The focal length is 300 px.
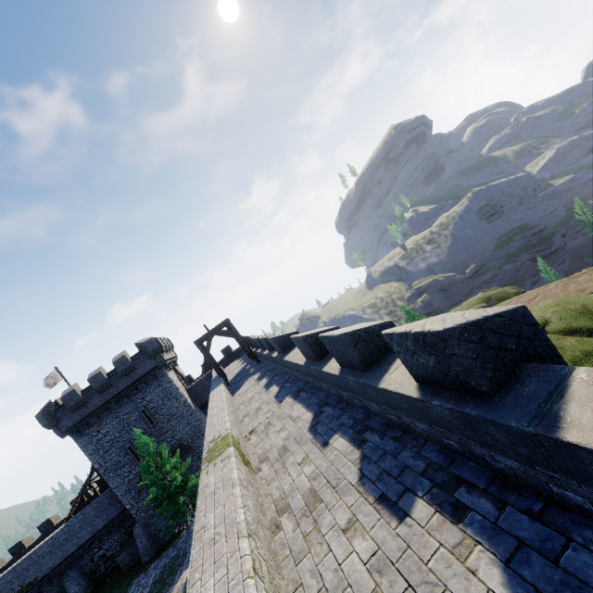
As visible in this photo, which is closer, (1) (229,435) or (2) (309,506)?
(2) (309,506)

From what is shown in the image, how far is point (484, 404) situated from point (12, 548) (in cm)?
4959

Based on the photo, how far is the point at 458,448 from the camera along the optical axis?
13.9 ft

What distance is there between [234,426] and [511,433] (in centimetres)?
920

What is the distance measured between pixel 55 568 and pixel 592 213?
395 feet

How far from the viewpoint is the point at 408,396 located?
14.9 ft

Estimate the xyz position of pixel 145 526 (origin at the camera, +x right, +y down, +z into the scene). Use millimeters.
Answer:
(-14385, 21999, 28328)

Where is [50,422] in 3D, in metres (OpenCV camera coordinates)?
(-22.34, 11.48, 26.92)

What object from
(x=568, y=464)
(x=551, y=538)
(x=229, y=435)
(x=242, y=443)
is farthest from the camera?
(x=242, y=443)

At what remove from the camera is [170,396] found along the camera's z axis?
3061cm

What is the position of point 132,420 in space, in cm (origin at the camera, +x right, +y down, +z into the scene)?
(-1623, 1227, 2942)

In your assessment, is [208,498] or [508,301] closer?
[208,498]

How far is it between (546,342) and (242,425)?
11.1 metres

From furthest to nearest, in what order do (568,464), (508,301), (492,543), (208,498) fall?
(508,301) → (208,498) → (492,543) → (568,464)

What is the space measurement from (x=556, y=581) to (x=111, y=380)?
3385 centimetres

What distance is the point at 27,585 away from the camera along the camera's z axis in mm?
27984

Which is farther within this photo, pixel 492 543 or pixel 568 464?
pixel 492 543

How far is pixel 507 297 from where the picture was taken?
51.4 m

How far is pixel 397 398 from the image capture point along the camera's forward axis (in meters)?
4.91

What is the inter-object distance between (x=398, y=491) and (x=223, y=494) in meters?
3.24

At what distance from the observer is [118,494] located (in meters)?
28.3

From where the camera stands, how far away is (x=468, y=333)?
344 centimetres

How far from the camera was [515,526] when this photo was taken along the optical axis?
313cm
